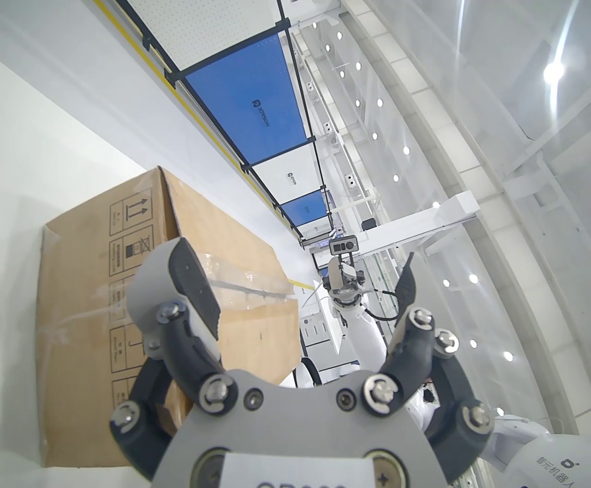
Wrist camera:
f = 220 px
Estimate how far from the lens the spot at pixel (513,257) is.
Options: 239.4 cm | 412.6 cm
412.6 cm
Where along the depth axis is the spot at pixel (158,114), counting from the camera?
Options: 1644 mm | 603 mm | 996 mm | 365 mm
1644 mm
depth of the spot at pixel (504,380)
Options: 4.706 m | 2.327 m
4.706 m
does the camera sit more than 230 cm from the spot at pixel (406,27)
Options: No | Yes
Yes
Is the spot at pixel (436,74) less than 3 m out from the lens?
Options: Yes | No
No
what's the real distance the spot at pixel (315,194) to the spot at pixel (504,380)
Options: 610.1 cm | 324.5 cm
610.1 cm
